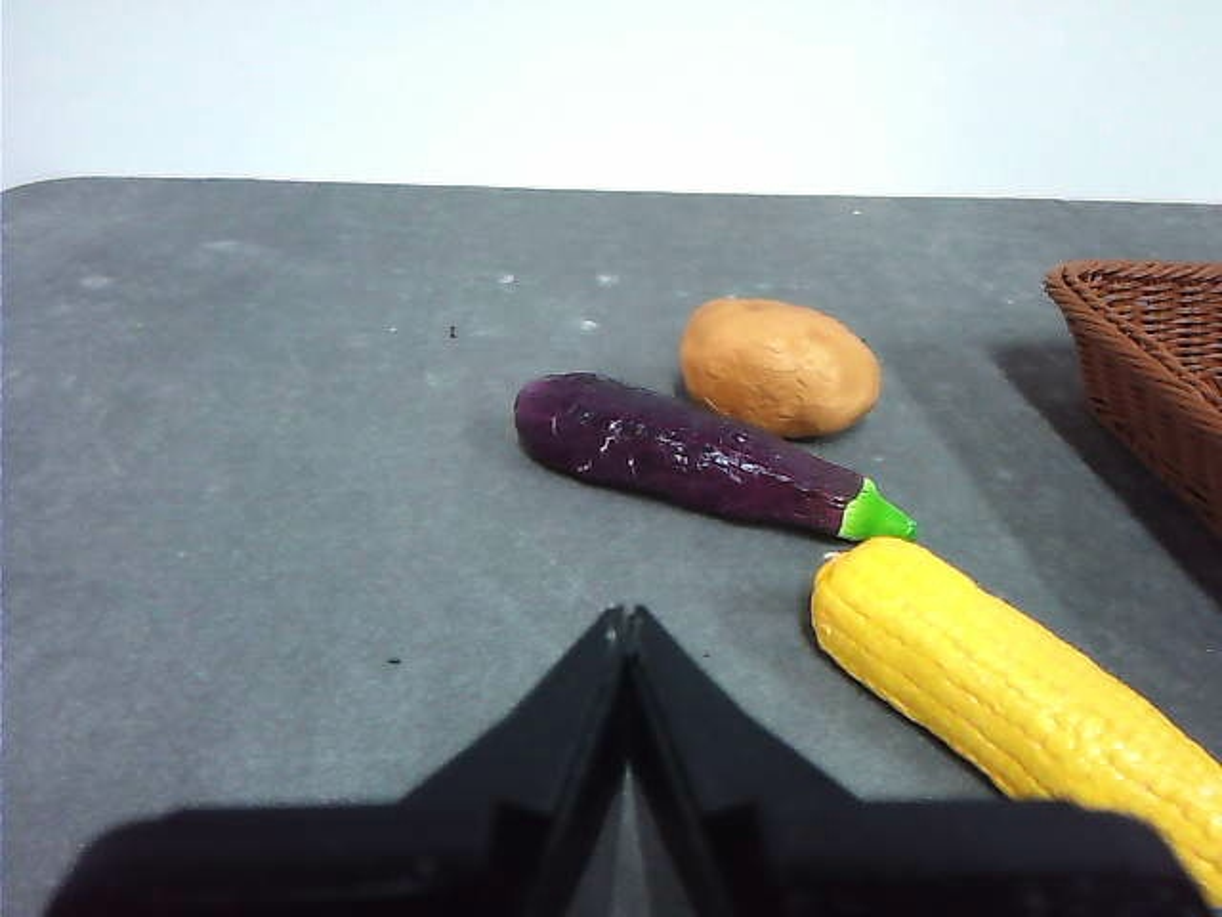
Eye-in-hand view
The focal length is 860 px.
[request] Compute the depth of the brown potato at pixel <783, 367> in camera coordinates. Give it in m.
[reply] 0.375 m
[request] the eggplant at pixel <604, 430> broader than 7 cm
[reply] no
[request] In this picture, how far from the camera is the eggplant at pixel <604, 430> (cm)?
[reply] 34.7 cm
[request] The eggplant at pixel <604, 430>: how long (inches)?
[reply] 6.6 in
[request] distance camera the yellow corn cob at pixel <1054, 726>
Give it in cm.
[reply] 22.6 cm
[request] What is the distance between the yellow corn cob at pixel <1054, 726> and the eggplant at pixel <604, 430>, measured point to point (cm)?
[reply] 18.8 cm
